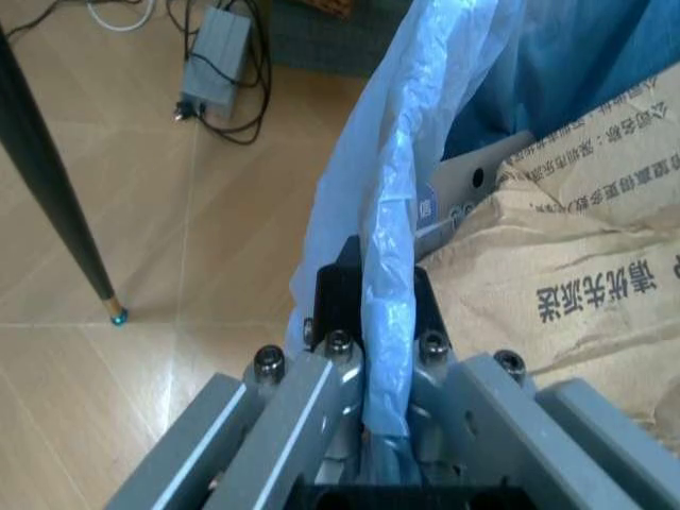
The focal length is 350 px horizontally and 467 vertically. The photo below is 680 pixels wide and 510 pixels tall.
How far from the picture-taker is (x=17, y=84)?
0.355m

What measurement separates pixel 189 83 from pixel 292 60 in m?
0.302

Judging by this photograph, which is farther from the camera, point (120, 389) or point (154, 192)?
point (154, 192)

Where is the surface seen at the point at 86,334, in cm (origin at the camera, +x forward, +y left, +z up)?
(73.6, 54.7, -12.4)

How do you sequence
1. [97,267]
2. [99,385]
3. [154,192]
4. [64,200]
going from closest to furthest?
[64,200], [97,267], [99,385], [154,192]

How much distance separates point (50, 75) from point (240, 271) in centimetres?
65.7

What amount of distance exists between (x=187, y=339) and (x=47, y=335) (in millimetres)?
285

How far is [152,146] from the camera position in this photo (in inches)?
35.15

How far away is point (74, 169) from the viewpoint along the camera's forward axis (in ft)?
2.741

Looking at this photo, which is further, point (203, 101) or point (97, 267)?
point (203, 101)

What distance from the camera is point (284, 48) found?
1013 millimetres

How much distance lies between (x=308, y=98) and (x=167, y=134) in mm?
402

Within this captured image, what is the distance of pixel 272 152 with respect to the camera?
952 mm

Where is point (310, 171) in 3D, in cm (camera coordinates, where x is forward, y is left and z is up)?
(95.5, 7.7, 18.0)

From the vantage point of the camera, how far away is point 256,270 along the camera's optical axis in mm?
846

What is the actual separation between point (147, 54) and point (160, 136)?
22.0 centimetres

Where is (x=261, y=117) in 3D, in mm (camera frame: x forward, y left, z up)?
(978, 219, 301)

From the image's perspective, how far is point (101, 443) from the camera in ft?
2.237

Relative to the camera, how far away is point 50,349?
2.345 ft

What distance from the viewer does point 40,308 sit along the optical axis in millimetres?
734

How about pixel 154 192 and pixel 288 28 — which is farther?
pixel 288 28

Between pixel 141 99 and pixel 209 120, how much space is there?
0.611 ft

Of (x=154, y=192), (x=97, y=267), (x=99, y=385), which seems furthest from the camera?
(x=154, y=192)
